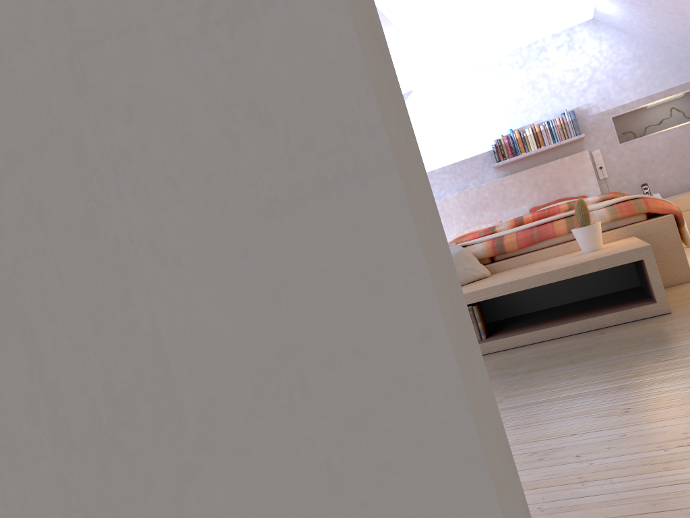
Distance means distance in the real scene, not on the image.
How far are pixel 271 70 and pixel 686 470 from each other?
3.68 ft

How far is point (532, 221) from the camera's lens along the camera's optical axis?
16.8ft

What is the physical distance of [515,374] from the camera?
233 cm

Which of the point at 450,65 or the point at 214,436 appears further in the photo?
the point at 450,65

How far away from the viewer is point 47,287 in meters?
1.15

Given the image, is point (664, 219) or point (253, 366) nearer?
point (253, 366)

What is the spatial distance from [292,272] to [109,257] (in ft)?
1.20

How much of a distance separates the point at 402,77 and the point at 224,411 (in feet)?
19.6

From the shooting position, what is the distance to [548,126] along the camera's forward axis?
5.88 metres

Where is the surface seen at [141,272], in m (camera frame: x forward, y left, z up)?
(1.07, 0.37, -0.02)

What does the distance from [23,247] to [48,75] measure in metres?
0.33

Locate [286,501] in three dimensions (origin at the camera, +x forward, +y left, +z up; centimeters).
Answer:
(101, 10, -41)

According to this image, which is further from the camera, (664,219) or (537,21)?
(537,21)

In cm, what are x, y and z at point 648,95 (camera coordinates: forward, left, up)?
(574, -292, 157)

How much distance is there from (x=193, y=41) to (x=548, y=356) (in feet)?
6.46

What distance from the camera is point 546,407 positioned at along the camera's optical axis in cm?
185

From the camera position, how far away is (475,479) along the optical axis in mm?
899

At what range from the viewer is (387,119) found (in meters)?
0.93

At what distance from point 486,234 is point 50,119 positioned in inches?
178

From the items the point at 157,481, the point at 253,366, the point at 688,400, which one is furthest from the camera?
the point at 688,400

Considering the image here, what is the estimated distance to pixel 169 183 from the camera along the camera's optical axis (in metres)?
1.03

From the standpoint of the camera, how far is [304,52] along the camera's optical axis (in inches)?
36.5

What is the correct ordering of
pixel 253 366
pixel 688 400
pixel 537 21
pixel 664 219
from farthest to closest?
pixel 537 21, pixel 664 219, pixel 688 400, pixel 253 366
